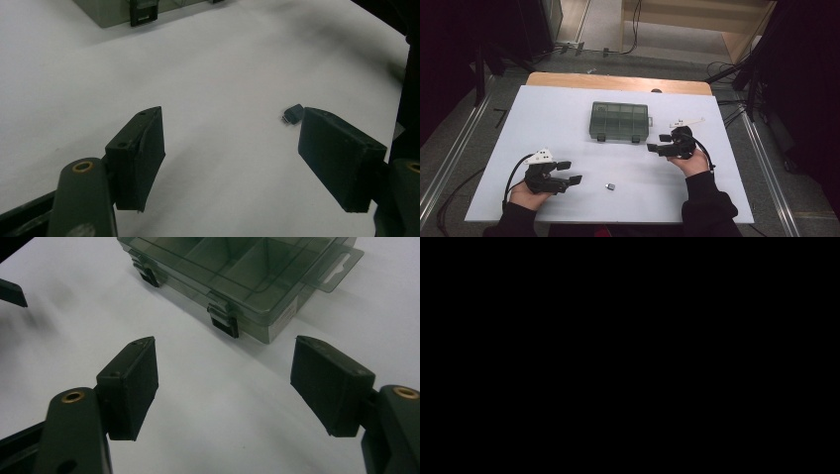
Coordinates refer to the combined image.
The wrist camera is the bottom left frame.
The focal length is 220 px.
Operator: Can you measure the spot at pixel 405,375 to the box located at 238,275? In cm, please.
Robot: About 13.0 cm, straight-line.
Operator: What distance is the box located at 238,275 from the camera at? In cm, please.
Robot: Maybe 15.9 cm.
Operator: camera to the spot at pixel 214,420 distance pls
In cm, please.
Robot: That's 16.0 cm.
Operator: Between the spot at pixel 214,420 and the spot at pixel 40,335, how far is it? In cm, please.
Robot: About 25.3 cm, straight-line.
